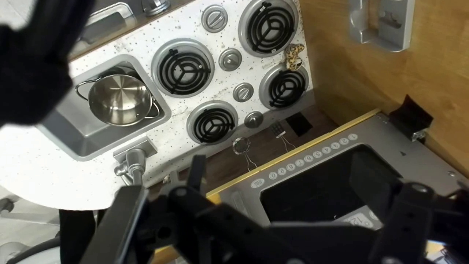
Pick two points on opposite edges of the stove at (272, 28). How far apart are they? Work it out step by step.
Physical size ≈ 12.9 cm
Opposite edges: (238, 28), (296, 28)
Apparent size = 296 - 238 = 58 px
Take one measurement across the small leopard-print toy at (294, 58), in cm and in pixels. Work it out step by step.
Physical size ≈ 6.0 cm
Opposite edges: (294, 44), (294, 70)
Apparent size = 70 - 44 = 26 px
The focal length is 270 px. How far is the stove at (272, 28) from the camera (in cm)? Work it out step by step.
Distance = focal length · physical size / apparent size = 270 · 12.9 / 58 = 60.1 cm
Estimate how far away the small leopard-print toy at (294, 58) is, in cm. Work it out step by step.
Distance = focal length · physical size / apparent size = 270 · 6.0 / 26 = 62.3 cm
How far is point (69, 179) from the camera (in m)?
0.667
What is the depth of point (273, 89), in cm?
66.3
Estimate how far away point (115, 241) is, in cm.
8.1
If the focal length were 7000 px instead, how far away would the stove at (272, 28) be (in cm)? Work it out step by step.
Distance = focal length · physical size / apparent size = 7000 · 12.9 / 58 = 1556.9 cm
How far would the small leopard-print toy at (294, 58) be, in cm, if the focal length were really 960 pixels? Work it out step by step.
Distance = focal length · physical size / apparent size = 960 · 6.0 / 26 = 221.5 cm
